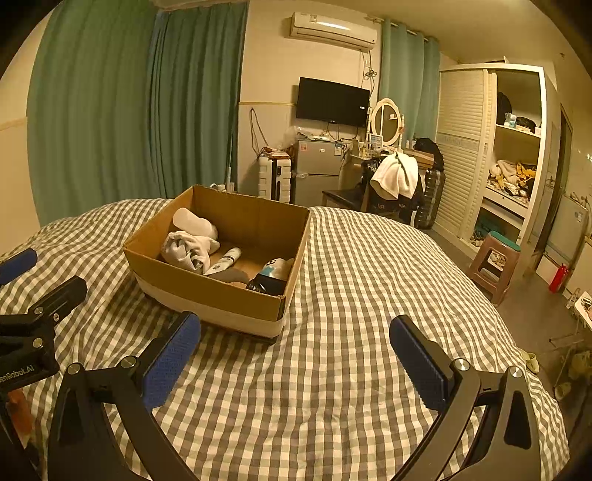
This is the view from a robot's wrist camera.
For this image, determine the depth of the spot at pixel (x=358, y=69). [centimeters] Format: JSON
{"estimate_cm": 179.8}
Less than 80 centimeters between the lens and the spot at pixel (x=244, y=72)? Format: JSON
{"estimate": false}
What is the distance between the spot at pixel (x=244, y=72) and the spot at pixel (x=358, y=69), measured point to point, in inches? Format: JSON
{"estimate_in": 46.5}
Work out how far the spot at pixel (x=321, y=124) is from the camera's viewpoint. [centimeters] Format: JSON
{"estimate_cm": 205.0}
